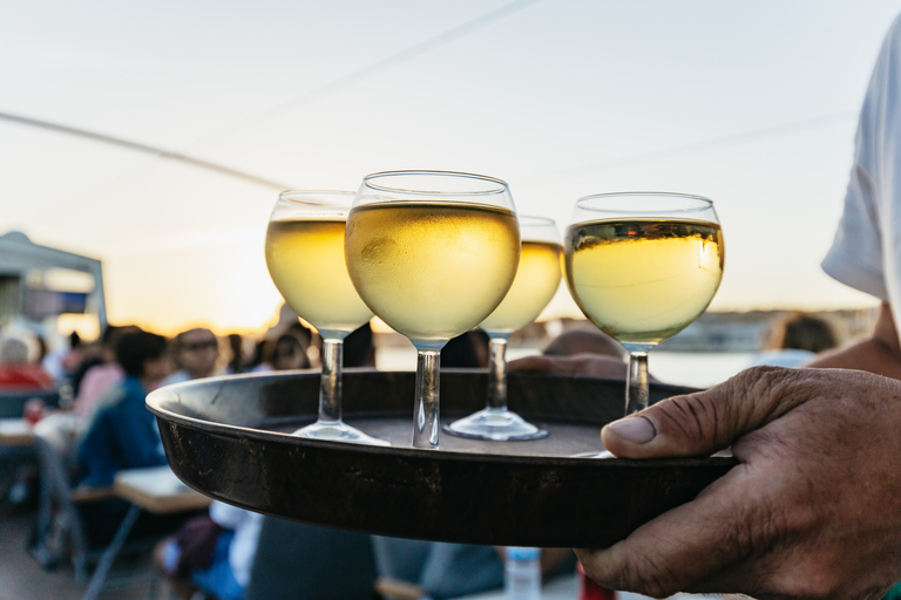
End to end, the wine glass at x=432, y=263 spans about 15 centimetres.
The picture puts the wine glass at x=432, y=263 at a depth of 45 centimetres.
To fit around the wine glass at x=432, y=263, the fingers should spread 9 centimetres.
